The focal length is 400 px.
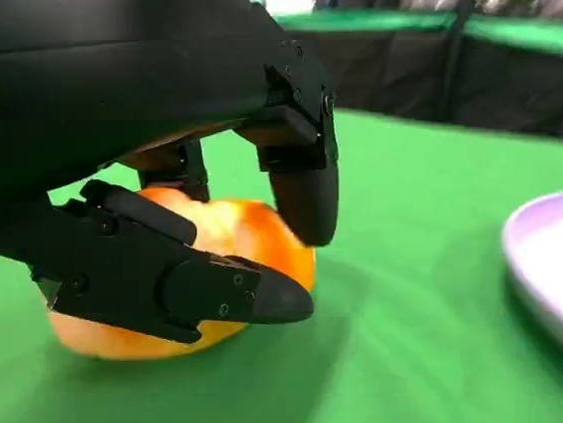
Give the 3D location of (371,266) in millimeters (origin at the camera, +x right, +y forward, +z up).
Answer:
(48, 214, -30)

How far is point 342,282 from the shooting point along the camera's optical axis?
0.201 metres

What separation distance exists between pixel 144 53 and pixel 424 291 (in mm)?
169

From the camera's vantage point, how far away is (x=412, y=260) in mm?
219

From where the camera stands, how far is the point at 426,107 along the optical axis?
86.7 centimetres

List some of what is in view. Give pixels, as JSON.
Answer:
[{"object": "bread", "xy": [224, 238]}]

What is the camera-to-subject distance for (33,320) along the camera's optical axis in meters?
0.174

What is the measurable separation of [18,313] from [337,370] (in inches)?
5.76

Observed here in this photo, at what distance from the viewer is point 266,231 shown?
0.157 meters

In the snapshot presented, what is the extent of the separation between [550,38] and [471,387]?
88.2 cm

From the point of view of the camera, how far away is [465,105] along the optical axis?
2.815 ft

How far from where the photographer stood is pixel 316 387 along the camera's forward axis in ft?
0.469

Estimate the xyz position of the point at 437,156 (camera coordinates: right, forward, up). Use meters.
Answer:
(0.148, 0.378, 0.052)

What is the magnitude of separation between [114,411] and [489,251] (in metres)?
0.204

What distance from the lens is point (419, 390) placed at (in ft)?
0.462

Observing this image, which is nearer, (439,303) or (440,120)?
(439,303)

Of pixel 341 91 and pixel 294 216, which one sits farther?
pixel 341 91
